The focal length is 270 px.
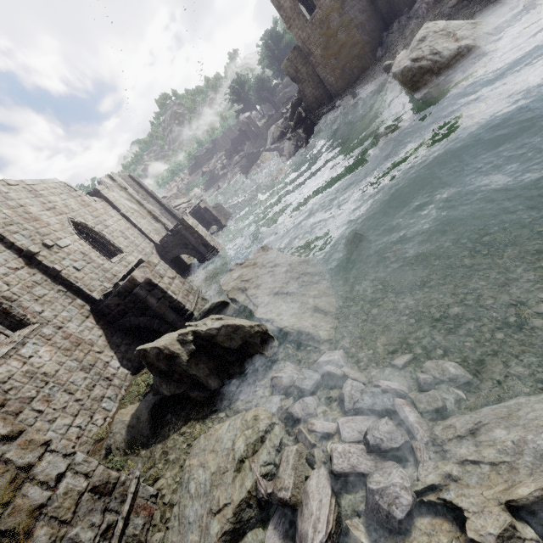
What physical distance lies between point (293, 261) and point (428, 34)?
15.0 meters

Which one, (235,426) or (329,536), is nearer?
(329,536)

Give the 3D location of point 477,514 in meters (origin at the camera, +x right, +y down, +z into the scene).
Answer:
(2.27, 2.68, 3.00)

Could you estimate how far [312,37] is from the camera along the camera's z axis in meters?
27.7

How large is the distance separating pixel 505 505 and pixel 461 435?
0.96 m

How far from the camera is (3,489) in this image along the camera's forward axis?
13.7ft

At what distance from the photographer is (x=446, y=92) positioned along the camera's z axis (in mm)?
13469

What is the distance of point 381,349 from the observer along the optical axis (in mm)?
6262

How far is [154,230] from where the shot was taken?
2297 centimetres

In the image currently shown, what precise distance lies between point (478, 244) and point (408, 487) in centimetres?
600

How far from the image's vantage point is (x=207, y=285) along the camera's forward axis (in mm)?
16266

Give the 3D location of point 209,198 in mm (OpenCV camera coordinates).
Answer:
(-14068, -16785, 62094)

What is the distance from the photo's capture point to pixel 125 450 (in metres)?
7.32

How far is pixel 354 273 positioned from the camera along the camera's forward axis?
918 cm

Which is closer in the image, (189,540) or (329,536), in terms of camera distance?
(329,536)

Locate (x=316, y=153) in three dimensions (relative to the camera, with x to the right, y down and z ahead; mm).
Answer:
(4585, -11954, 27422)

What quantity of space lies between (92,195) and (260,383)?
19.2 m

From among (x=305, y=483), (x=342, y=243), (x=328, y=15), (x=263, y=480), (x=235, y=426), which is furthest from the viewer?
(x=328, y=15)

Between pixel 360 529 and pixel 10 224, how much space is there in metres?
14.9

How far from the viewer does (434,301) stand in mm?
6473

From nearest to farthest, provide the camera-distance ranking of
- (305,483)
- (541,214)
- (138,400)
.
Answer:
1. (305,483)
2. (541,214)
3. (138,400)

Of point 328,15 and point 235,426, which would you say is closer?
point 235,426

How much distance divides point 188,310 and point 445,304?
31.7 ft
